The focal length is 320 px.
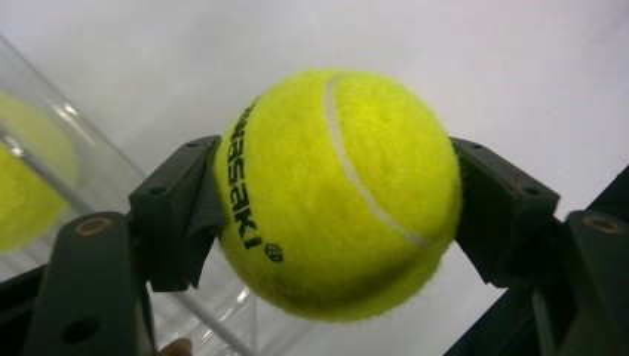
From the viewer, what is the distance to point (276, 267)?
63mm

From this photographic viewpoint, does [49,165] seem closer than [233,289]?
Yes

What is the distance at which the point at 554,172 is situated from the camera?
0.213 metres

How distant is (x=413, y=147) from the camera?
0.201 ft

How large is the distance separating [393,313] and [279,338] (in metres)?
0.072

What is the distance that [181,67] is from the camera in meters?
0.169

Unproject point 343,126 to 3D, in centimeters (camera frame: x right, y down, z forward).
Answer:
(0.5, -0.9, 5.9)

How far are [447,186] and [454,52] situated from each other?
0.161 m

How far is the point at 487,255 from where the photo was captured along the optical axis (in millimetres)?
73

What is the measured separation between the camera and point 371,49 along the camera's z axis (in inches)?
7.29

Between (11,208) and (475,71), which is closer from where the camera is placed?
(11,208)

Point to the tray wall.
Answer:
(67,126)

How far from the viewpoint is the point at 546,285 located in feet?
0.198

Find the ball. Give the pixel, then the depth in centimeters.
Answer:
(337, 193), 5.7 centimeters

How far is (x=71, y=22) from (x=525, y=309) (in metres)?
0.315

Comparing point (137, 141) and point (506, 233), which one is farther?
point (137, 141)

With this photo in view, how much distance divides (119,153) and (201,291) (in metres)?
0.086

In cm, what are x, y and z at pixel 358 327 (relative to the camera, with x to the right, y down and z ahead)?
(2.7, 9.2, 19.9)

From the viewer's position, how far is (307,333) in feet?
0.636
